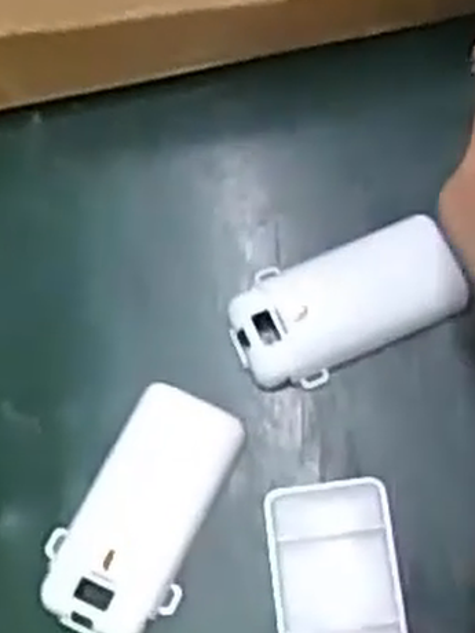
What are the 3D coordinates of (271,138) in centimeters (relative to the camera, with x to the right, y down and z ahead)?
(1.5, -7.7, 46.8)

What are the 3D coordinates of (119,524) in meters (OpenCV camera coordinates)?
(-0.043, 0.077, 0.407)

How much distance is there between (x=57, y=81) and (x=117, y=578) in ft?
0.678

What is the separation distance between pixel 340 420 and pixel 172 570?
0.085 meters

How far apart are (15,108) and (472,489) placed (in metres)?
0.253

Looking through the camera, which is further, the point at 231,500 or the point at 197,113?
the point at 197,113

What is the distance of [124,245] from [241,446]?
0.099 metres

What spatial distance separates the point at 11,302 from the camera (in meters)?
0.455

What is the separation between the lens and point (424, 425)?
418 millimetres

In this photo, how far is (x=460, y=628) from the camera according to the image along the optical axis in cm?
39.4

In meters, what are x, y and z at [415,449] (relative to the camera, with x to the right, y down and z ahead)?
(0.069, 0.051, 0.416)

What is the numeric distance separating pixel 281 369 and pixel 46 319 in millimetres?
99

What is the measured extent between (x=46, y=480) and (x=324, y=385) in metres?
0.113

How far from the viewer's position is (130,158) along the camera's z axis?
47.0 cm

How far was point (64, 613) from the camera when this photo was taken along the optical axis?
1.317 feet

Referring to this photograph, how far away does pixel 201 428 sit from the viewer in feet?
1.387

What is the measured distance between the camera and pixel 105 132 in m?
0.475

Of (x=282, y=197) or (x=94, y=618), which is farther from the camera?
(x=282, y=197)

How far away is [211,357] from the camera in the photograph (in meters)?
0.437

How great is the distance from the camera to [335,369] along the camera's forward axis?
432mm

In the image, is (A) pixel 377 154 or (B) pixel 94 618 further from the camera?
(A) pixel 377 154
